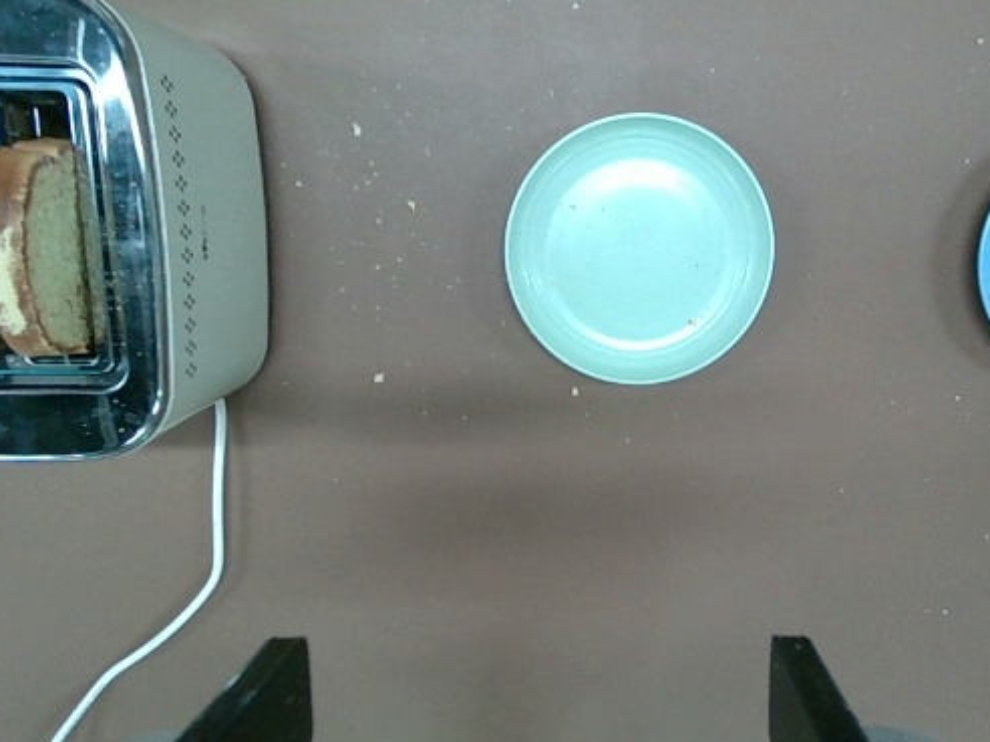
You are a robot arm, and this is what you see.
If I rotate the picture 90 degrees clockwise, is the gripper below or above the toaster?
below
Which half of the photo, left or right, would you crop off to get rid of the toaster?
left
